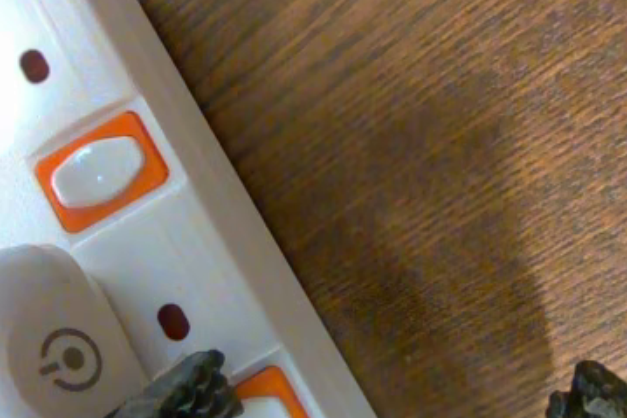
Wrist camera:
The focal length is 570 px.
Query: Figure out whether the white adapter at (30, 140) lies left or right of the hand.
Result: left
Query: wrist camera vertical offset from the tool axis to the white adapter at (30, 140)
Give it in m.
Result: up 0.033
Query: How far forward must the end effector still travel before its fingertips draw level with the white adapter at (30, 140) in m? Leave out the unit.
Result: 0.028
